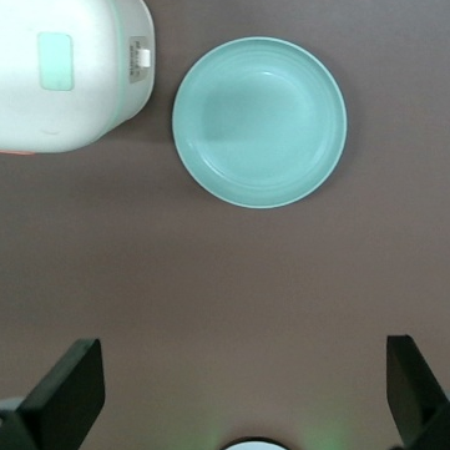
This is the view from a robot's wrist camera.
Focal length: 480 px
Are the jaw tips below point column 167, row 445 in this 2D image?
No.
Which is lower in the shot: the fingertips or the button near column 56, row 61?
The fingertips.
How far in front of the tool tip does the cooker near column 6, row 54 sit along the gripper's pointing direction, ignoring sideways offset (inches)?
About 9.2in.
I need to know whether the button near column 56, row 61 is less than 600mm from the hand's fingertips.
Yes.
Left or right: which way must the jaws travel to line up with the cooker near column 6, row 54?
Left.
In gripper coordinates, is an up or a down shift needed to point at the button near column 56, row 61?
Up.
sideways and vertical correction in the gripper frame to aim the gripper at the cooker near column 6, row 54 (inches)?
Left: 8.1in / up: 4.4in.
